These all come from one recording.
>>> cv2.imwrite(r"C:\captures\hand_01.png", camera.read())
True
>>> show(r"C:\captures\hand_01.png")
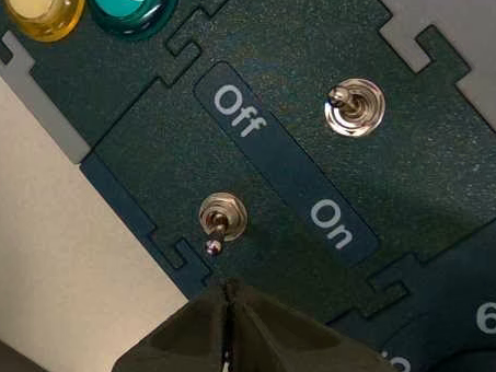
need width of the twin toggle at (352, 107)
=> 0.7 inches.
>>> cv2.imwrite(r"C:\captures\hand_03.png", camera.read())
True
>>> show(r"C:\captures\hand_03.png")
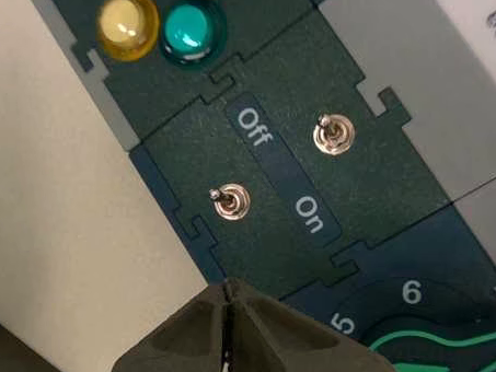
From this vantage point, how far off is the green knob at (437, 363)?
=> 7.0 inches.
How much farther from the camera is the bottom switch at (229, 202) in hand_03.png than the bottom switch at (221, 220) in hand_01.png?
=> 2.3 inches.
